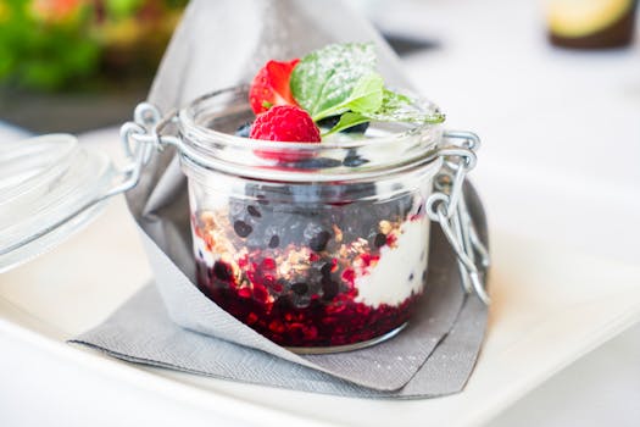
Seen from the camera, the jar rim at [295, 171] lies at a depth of 38.3 cm.
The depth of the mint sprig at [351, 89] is 41.4 cm.
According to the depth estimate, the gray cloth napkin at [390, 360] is 40.7 cm from the camera.
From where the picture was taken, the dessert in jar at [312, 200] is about 38.8 cm away.
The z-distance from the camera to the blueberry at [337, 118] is 42.2 cm.
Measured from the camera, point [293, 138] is 38.8 cm away.
